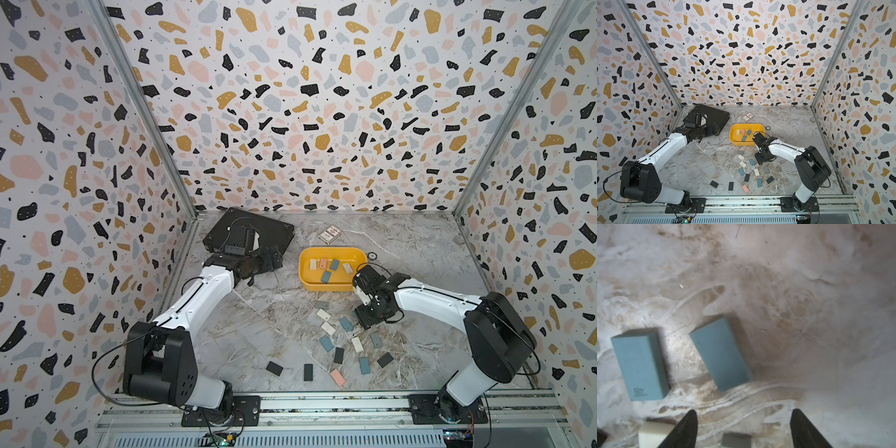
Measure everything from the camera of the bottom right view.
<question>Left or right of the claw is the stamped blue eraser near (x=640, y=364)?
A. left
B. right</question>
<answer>A. left</answer>
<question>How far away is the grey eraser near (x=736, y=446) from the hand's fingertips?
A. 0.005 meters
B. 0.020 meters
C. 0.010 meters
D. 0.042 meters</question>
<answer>D. 0.042 meters</answer>
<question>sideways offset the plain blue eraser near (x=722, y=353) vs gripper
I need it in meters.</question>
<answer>0.015 meters left</answer>
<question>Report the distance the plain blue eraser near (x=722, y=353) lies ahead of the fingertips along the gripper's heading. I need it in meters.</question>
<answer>0.016 meters</answer>
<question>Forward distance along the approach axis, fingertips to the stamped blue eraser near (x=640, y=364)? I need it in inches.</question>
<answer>0.6 inches</answer>
